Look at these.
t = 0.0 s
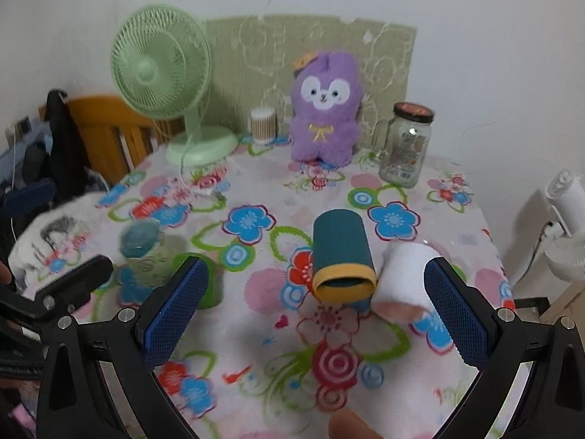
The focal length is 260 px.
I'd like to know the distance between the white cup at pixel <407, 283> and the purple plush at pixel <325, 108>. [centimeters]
34.1

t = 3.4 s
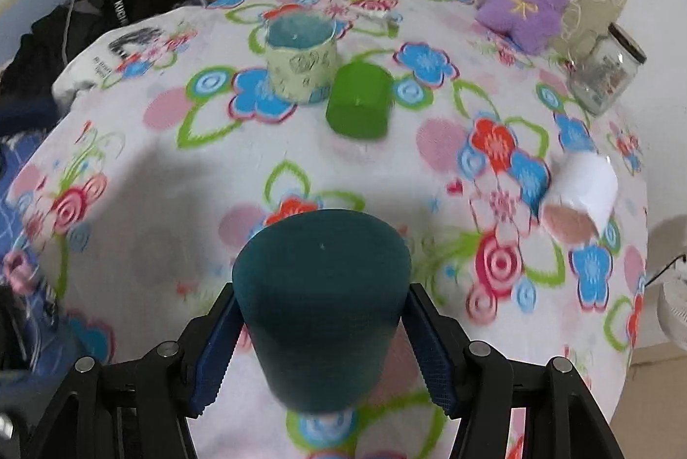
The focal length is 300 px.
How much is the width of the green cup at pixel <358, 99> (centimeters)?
4.9

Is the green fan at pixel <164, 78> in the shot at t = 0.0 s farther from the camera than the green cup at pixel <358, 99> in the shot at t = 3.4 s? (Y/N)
Y.

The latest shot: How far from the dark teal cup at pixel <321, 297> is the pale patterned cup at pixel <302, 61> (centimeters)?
19.4

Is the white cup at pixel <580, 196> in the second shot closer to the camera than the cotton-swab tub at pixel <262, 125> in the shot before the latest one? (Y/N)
Y.

